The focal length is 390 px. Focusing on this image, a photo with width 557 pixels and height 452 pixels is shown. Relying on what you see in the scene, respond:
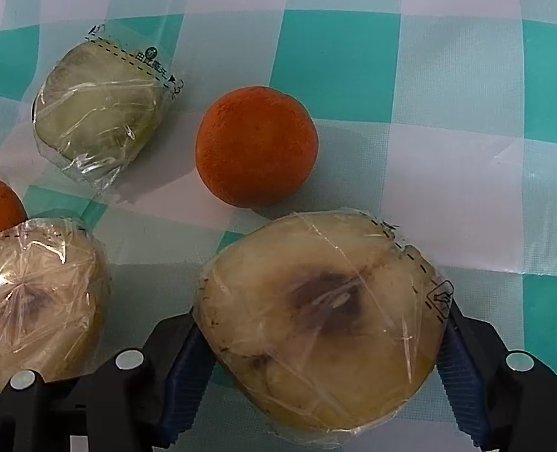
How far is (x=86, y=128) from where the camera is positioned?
15.0 cm

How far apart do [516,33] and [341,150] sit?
9.7cm

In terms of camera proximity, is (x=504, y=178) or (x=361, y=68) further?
(x=361, y=68)

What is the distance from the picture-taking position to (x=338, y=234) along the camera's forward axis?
104 millimetres

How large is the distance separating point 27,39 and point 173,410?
25.7 centimetres

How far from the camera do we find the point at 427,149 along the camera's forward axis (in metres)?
0.145

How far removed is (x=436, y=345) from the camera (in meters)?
0.090

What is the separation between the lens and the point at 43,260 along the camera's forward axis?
4.41 inches

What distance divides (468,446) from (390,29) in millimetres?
169

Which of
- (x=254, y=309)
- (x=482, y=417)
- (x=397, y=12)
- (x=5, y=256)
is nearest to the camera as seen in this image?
(x=482, y=417)

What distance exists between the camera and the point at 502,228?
0.130 meters

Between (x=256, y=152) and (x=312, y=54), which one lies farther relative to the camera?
(x=312, y=54)

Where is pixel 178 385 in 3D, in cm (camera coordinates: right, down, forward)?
(-2.3, 3.6, 8.0)

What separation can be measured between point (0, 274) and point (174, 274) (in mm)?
67

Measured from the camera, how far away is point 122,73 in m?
0.151

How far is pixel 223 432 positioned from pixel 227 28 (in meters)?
0.177

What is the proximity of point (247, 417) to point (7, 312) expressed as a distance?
0.085 meters

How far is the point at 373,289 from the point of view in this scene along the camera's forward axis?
92mm

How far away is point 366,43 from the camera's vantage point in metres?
0.156

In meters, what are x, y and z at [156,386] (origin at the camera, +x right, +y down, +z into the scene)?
(-0.027, 0.035, 0.077)

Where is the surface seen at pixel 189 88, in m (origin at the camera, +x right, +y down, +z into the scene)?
(-0.045, -0.067, 0.180)

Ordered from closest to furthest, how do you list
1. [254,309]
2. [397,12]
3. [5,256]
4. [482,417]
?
[482,417], [254,309], [5,256], [397,12]

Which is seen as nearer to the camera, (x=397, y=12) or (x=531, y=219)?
(x=531, y=219)
